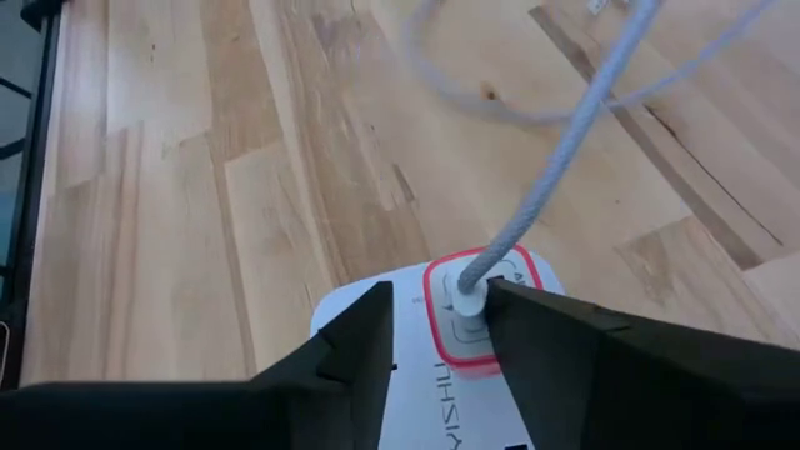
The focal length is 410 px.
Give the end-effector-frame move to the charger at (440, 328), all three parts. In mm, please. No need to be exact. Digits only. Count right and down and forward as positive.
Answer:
2, 14, 7
